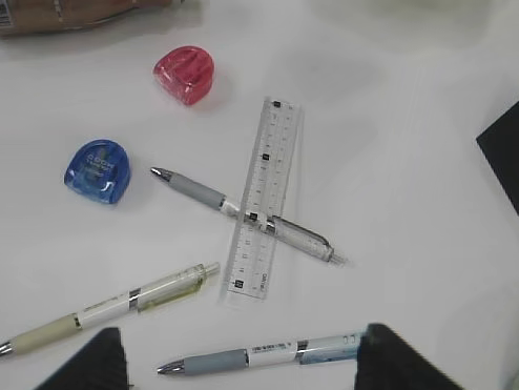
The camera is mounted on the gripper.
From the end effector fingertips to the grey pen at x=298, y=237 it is 23.7 cm.
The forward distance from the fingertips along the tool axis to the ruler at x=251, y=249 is 21.7 cm.
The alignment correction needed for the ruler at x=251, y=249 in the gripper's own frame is 1.1 cm to the right and 8.3 cm down.
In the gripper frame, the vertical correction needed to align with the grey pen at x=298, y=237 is 7.6 cm down.
